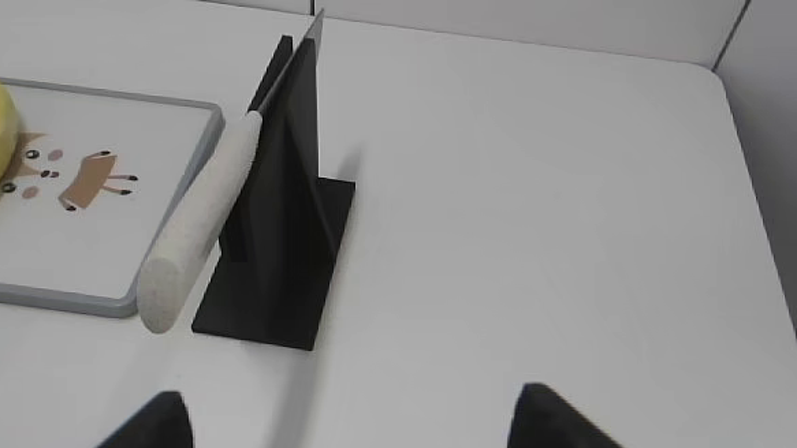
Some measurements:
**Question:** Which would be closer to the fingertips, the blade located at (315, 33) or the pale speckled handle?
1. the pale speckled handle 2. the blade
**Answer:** 1

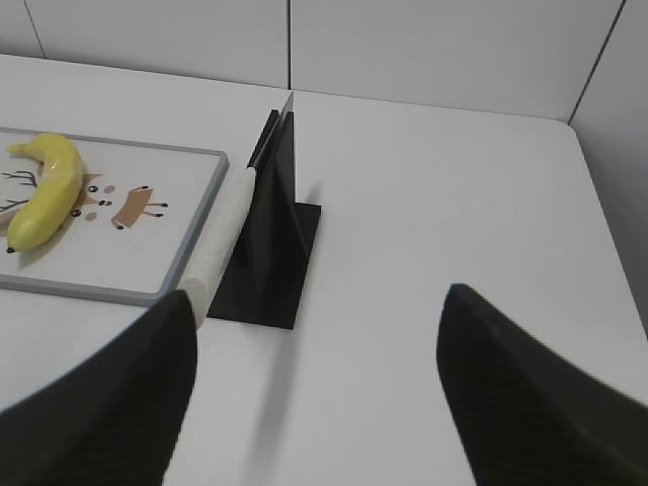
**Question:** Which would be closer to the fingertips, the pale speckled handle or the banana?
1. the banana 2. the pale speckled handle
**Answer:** 2

